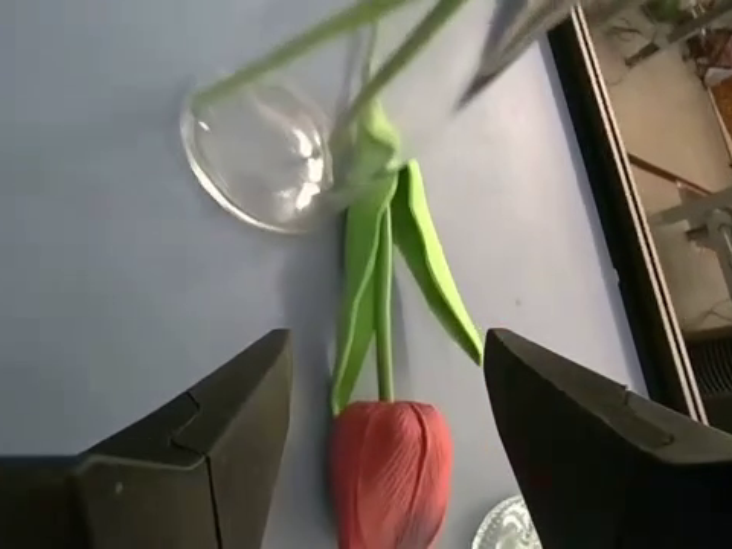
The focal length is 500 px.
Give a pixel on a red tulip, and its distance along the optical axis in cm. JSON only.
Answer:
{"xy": [391, 452], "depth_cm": 12.7}

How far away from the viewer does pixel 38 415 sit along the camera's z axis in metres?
0.104

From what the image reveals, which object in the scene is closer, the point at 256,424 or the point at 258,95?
the point at 256,424

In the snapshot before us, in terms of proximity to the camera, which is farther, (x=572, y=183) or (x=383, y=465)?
(x=572, y=183)

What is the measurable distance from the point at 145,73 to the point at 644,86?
3841 millimetres

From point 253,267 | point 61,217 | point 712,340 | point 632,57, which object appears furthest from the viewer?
point 632,57

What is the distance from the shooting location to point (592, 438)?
6.9cm

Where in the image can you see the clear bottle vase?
(269, 151)

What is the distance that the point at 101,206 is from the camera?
124 mm

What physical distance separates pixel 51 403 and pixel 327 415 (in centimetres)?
7.3

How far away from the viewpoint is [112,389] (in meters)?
0.114

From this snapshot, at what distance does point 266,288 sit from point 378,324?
37mm

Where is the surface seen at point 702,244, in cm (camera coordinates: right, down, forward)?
(188.4, -16.7, 279.3)

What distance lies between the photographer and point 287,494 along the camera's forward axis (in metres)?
0.134

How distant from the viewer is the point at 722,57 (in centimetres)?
396.0

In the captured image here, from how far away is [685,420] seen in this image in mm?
68

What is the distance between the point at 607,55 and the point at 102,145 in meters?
3.510

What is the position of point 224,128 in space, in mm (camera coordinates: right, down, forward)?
(-44, -45, 153)

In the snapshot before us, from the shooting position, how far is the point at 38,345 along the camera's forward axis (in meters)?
0.107
